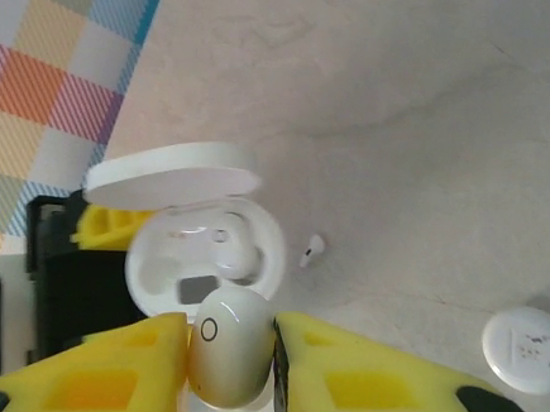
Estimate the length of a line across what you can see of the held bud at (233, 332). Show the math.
Real size ≈ 2.1 cm
Endpoints: (224, 409), (239, 287)
Size in the image = √((239 - 224)² + (409 - 287)²) = 123 px
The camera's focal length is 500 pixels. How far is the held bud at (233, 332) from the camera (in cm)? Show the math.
Distance from the camera = focal length · real size / size in the image = 500 · 2.1 / 123 = 8.5 cm
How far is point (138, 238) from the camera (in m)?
0.18
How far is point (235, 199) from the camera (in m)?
0.17
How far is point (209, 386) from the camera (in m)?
0.09
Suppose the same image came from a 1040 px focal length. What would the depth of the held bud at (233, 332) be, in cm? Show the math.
Distance from the camera = focal length · real size / size in the image = 1040 · 2.1 / 123 = 17.8 cm
